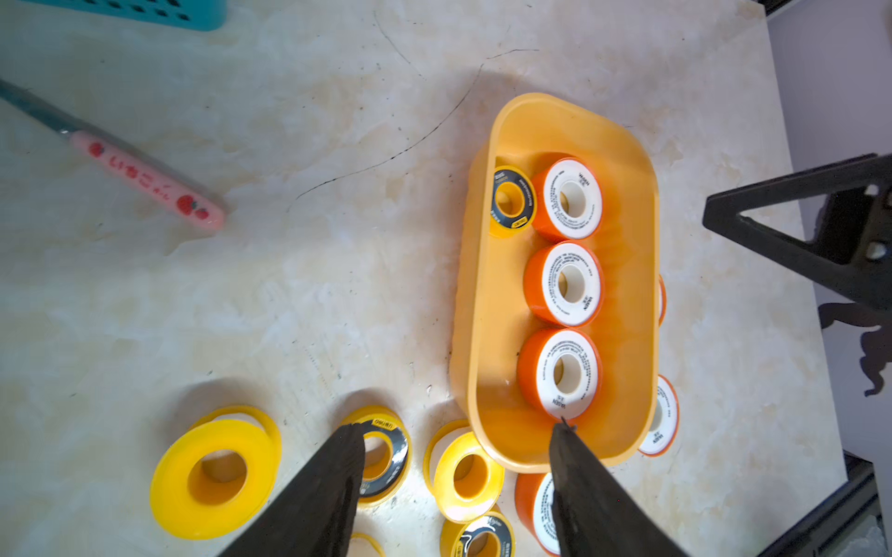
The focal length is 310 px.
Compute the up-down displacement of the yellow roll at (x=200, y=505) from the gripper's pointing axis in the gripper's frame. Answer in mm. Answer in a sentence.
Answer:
In the tool frame, the up-or-down offset from the tool line to the yellow roll at (x=200, y=505) is 89 millimetres down.
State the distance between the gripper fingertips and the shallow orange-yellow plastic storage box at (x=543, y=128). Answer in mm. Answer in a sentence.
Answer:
Right now, the shallow orange-yellow plastic storage box is 235 millimetres from the gripper tips.
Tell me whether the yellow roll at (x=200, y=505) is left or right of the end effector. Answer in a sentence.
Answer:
The yellow roll at (x=200, y=505) lies to the gripper's left.
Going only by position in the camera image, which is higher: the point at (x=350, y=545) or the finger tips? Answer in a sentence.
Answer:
In the camera image, the finger tips appear higher than the point at (x=350, y=545).
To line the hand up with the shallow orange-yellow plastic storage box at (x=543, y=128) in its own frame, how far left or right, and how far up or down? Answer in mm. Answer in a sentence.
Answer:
The sideways and vertical offset from the gripper's axis to the shallow orange-yellow plastic storage box at (x=543, y=128) is 77 millimetres right and 69 millimetres up.
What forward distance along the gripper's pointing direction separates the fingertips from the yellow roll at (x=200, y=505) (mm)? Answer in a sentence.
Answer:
Projected onto the approach axis, the distance from the fingertips to the yellow roll at (x=200, y=505) comes to 31 millimetres.
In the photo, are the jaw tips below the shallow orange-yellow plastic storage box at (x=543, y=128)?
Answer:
Yes.
